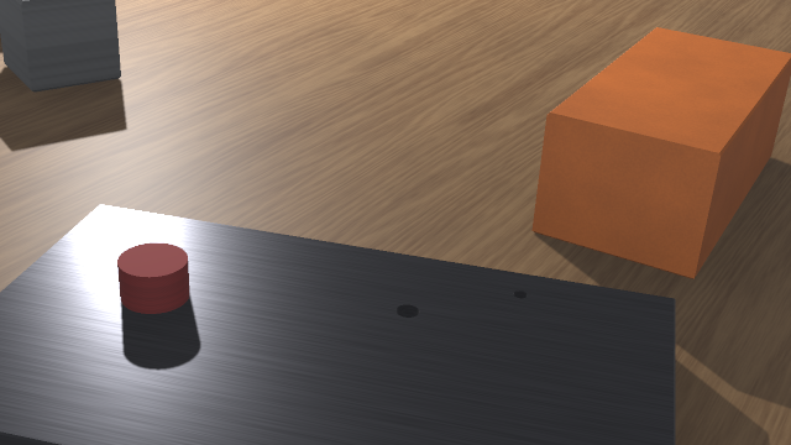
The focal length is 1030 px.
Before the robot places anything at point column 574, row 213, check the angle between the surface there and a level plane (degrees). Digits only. 90
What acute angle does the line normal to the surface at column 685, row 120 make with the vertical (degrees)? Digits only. 0
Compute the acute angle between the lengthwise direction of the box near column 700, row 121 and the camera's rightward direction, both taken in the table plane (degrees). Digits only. 60
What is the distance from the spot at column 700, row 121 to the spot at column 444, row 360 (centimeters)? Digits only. 14
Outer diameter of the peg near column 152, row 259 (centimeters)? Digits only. 2
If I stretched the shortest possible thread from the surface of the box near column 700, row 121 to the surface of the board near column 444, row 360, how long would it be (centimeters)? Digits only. 5
